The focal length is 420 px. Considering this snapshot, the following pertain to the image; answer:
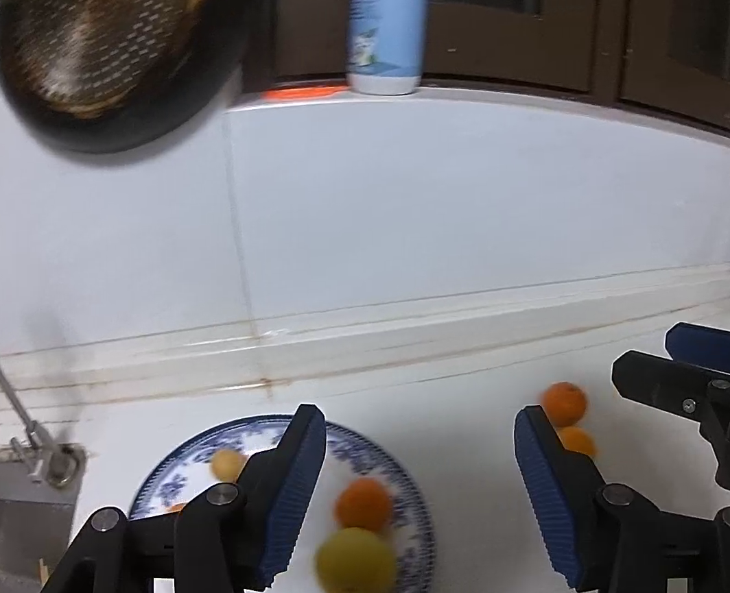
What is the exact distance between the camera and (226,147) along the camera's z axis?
29.2 cm

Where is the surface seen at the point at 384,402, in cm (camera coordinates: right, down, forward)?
(1.6, 9.4, 36.9)

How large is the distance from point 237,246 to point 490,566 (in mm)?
305

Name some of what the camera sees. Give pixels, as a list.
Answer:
- smaller orange fruit (578,440)

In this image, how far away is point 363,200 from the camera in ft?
1.105

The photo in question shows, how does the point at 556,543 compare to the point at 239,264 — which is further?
the point at 239,264

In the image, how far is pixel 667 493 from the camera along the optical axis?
0.249m

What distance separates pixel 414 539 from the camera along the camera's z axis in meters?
0.241

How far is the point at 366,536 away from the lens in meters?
0.217

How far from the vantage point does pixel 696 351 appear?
141mm

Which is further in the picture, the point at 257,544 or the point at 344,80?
the point at 344,80

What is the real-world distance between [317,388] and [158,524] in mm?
316

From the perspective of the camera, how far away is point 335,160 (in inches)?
12.39

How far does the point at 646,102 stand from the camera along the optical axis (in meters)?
0.393

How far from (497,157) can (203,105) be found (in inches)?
9.51

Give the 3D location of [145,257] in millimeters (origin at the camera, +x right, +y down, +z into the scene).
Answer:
(-186, -33, 321)

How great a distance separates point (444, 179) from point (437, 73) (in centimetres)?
11.4

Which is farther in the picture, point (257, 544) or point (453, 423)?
point (453, 423)
